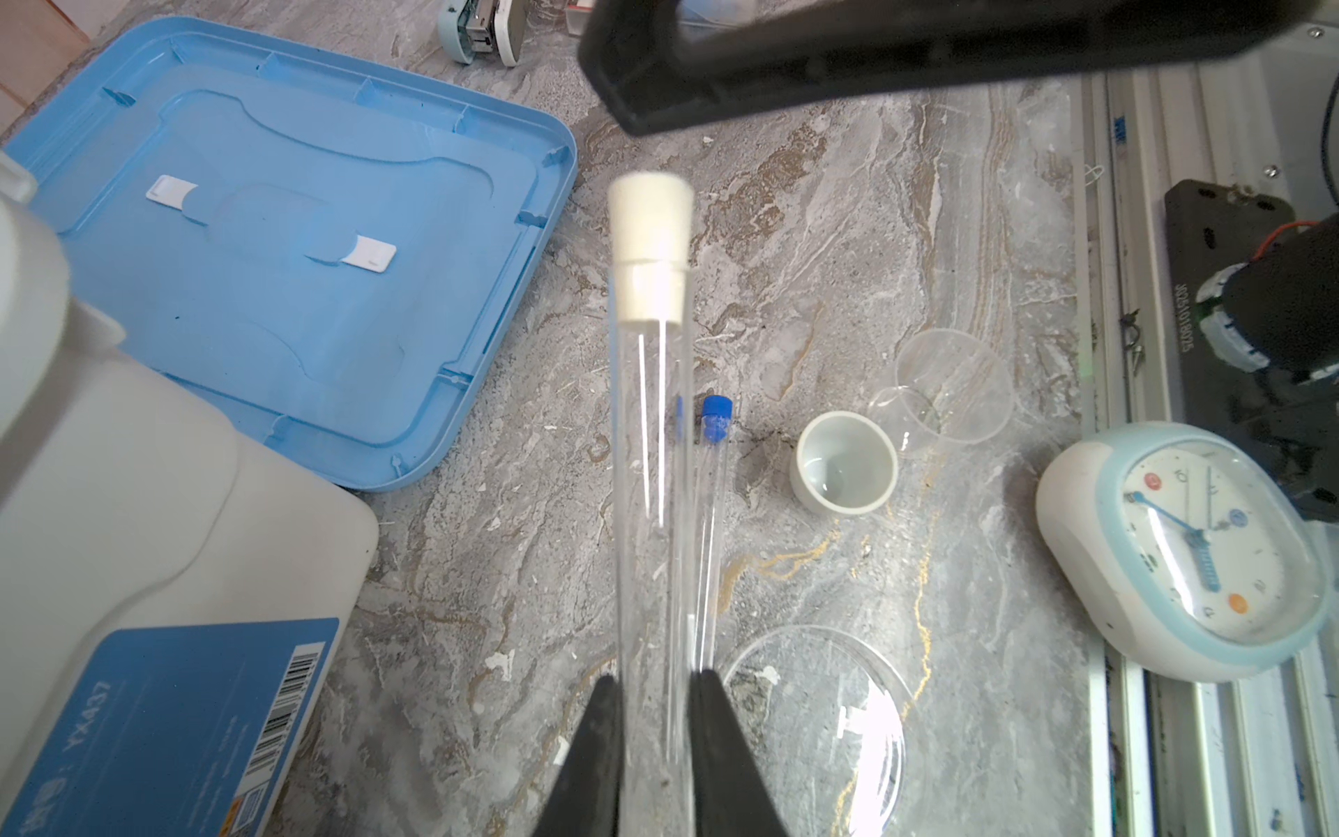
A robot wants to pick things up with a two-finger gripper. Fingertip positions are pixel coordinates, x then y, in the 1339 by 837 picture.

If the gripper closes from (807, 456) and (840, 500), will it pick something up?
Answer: No

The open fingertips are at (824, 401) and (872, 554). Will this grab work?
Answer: Yes

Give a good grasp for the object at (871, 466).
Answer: [[782, 423], [868, 538]]

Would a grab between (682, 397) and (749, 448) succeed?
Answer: Yes

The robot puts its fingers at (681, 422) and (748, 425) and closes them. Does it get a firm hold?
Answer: Yes

